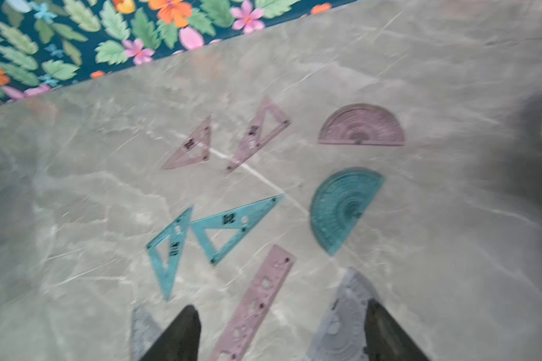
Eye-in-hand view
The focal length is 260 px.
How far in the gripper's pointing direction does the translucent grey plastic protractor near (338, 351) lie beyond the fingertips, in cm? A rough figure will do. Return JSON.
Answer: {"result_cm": 8}
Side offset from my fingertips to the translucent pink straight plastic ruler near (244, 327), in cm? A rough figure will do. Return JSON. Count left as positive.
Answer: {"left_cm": 3}
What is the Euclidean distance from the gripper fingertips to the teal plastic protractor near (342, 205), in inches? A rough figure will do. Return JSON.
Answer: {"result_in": 8}
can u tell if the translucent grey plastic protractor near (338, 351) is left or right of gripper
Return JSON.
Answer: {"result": "right"}
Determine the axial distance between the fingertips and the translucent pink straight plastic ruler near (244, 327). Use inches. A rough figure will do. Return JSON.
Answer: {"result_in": 4}
